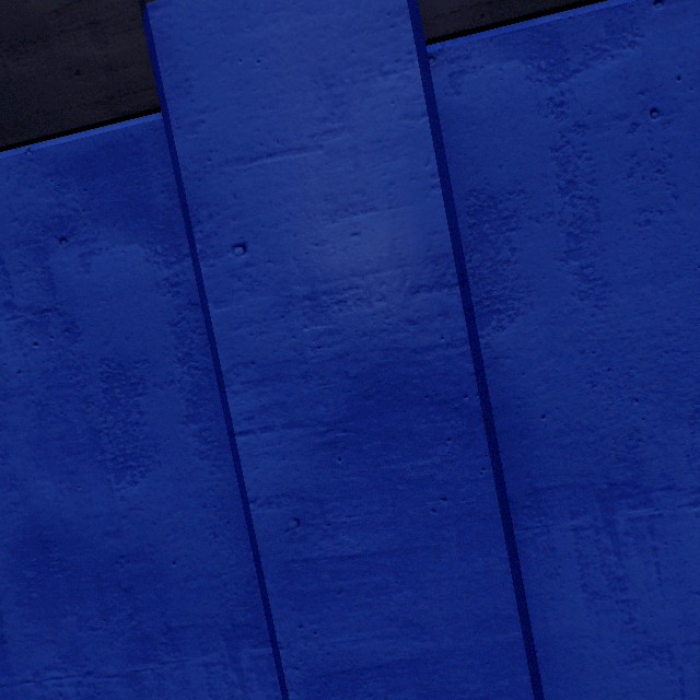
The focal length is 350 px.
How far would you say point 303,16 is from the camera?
122cm

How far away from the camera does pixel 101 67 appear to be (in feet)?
5.84

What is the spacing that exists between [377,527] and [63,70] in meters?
2.66

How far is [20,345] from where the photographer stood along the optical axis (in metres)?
1.88

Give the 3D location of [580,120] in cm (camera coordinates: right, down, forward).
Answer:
(108, -108, 165)

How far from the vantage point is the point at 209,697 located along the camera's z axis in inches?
74.7

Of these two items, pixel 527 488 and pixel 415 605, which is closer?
pixel 415 605

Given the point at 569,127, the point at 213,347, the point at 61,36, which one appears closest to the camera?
the point at 213,347

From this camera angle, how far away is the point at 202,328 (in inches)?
71.2

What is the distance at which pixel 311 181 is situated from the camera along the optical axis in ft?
4.08

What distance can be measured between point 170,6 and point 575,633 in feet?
10.6

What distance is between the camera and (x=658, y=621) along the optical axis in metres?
1.73

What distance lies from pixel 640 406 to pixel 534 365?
536 mm

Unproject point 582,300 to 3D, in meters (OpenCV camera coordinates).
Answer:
(1.12, -0.24, 1.68)

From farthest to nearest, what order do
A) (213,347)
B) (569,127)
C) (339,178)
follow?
(569,127)
(213,347)
(339,178)

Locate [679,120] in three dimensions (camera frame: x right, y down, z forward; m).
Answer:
(1.52, -1.06, 1.62)

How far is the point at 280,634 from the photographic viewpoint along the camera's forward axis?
133cm

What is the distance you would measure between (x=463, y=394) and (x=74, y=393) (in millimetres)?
1974

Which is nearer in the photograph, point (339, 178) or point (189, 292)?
point (339, 178)

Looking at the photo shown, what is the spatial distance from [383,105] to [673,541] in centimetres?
236

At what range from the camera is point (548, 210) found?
1.67m

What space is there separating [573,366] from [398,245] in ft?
3.67

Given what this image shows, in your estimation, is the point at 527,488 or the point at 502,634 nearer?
the point at 502,634
